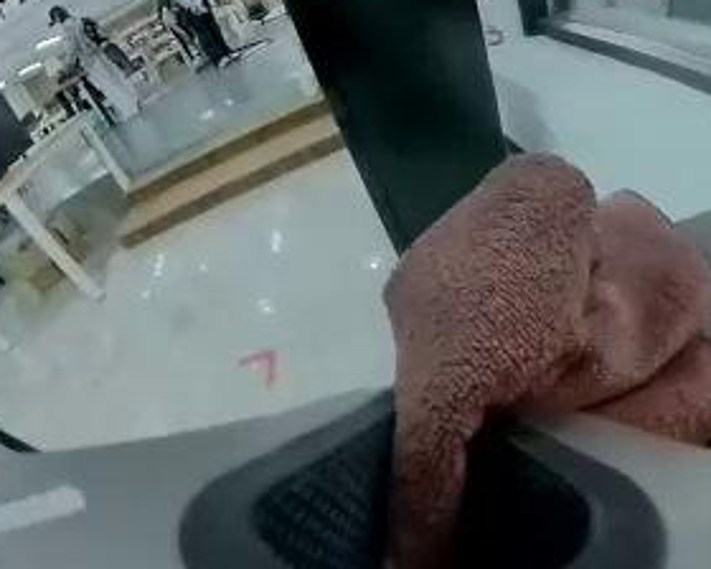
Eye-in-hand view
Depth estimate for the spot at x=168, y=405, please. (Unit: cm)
The scene depth at the spot at x=168, y=405 is 132.9 cm.
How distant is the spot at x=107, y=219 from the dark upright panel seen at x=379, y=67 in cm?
The dark upright panel seen at x=379, y=67 and the spot at x=107, y=219 are 268.7 cm apart.
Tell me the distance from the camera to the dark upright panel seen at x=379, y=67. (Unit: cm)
The dark upright panel seen at x=379, y=67 sits 74.1 cm from the camera.
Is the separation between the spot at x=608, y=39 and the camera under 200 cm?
Yes
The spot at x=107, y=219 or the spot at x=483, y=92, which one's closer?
Comparing how far the spot at x=483, y=92 and the spot at x=107, y=219 are from the camera, the nearer is the spot at x=483, y=92.
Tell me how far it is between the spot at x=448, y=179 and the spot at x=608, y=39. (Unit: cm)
Between the spot at x=448, y=179 and the spot at x=608, y=39, the distance is 67.2 cm.
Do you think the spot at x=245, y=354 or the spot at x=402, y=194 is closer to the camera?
Checking the spot at x=245, y=354 against the spot at x=402, y=194, the one with less depth is the spot at x=402, y=194.
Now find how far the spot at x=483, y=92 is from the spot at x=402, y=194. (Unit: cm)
The distance of the spot at x=402, y=194 from the spot at x=483, y=92 is about 33.9 cm.
